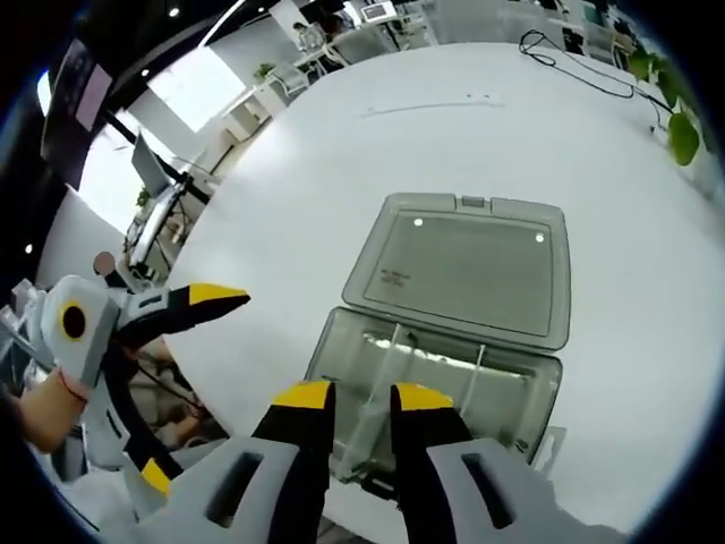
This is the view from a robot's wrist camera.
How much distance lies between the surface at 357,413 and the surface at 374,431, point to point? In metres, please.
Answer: 0.02
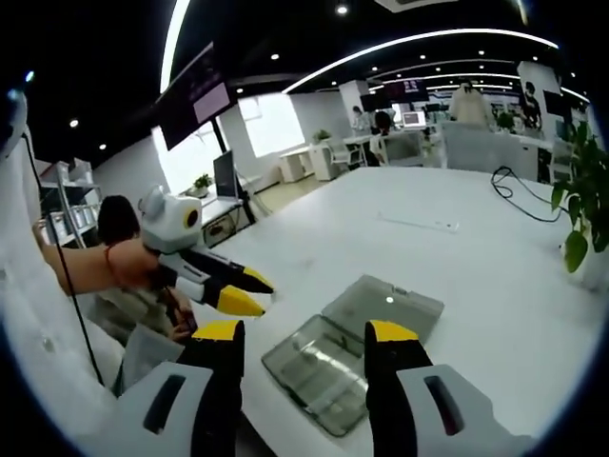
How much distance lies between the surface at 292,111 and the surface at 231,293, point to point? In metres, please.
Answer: 6.08
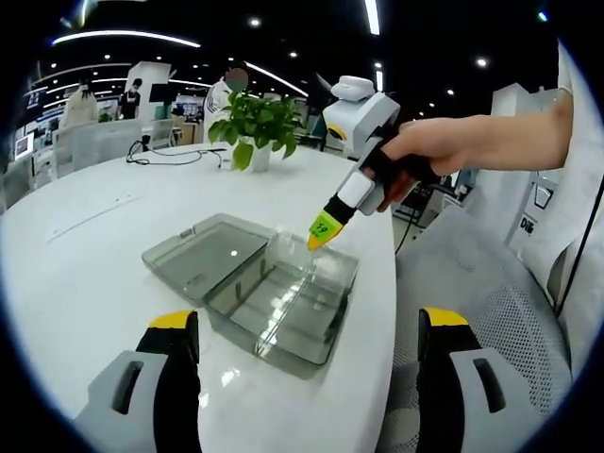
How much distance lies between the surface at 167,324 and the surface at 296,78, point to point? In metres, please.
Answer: 5.77
